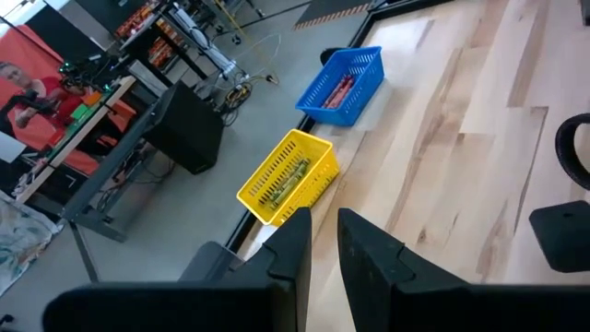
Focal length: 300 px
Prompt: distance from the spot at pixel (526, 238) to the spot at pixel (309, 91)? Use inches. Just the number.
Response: 16.1

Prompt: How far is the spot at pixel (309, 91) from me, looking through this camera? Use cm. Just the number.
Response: 57.0

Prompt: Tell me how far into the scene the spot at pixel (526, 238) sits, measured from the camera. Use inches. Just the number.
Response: 11.2

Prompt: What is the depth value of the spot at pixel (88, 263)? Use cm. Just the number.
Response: 287.4

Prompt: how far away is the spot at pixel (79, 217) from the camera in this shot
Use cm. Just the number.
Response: 259.3

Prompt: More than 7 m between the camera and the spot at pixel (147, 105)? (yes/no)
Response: No.

